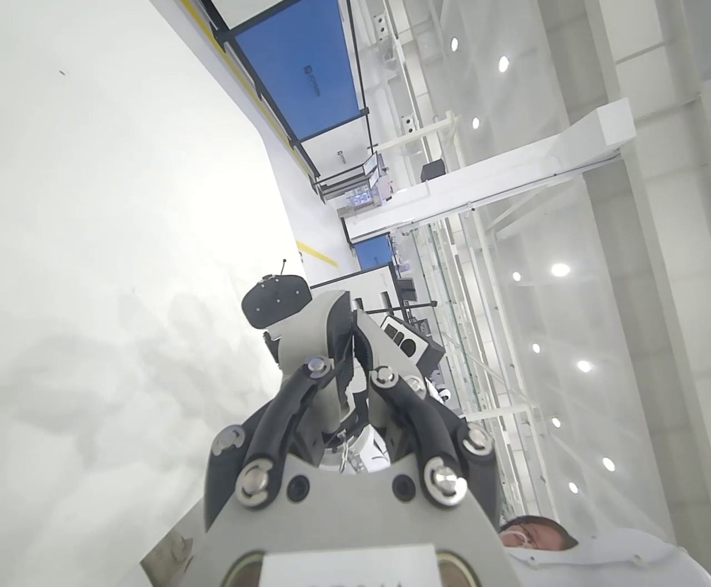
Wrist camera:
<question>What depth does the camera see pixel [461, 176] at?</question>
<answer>about 10.2 ft</answer>
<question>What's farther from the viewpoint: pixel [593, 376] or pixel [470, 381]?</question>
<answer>pixel [470, 381]</answer>
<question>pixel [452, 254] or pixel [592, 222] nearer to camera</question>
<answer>pixel [592, 222]</answer>
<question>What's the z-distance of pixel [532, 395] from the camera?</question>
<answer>about 13.9 ft</answer>
